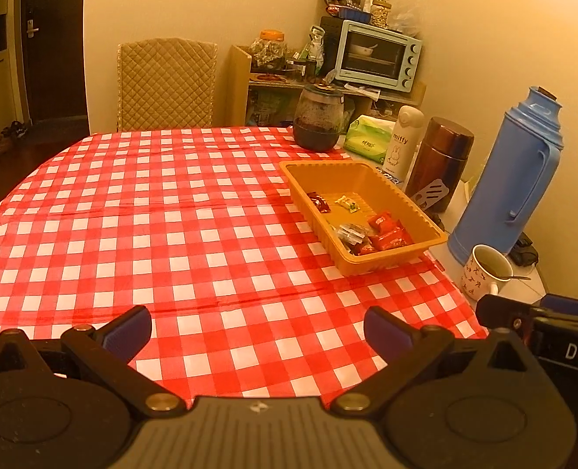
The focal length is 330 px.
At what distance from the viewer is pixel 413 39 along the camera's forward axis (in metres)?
1.30

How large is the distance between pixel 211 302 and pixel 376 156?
2.065 feet

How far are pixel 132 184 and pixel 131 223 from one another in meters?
0.13

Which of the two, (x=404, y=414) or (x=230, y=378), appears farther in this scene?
(x=230, y=378)

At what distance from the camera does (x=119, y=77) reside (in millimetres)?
1099

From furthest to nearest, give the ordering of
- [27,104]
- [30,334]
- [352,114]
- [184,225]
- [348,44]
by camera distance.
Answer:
[27,104]
[352,114]
[348,44]
[184,225]
[30,334]

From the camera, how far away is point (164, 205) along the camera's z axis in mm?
547

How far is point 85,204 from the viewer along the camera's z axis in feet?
1.67

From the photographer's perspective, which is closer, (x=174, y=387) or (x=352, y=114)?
(x=174, y=387)

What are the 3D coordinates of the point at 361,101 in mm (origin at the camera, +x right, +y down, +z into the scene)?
(348, -618, 1417)

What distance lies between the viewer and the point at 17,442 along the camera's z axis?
3.4 centimetres

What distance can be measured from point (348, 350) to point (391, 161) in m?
0.53

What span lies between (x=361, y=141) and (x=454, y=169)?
296 millimetres

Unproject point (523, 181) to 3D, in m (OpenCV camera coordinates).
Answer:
(0.387, -0.083, 0.429)

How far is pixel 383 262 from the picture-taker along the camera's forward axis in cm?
48.4

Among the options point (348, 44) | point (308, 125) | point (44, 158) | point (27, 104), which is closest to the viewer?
point (308, 125)

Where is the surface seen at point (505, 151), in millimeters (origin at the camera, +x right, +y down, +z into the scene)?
(371, -137, 452)

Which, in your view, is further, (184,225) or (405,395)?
(184,225)

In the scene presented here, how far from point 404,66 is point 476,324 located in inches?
54.26

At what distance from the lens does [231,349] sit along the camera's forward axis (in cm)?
36.1

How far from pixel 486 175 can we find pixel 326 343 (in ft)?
1.35

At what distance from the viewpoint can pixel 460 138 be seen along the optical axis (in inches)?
23.49

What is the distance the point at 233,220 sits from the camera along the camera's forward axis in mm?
549
